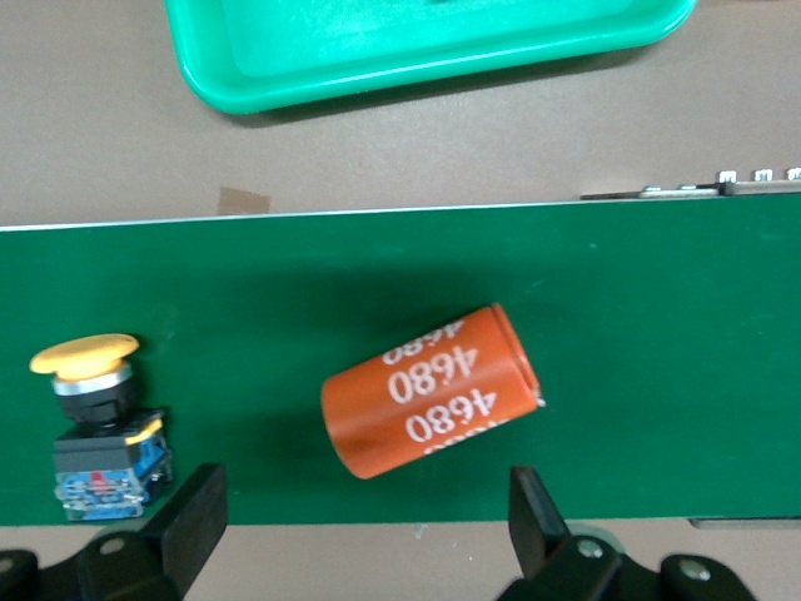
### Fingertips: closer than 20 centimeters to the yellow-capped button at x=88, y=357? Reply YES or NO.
YES

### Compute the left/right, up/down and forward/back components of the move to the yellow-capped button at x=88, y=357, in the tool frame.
left: 11.9 centimeters, up: 3.3 centimeters and forward: 4.0 centimeters

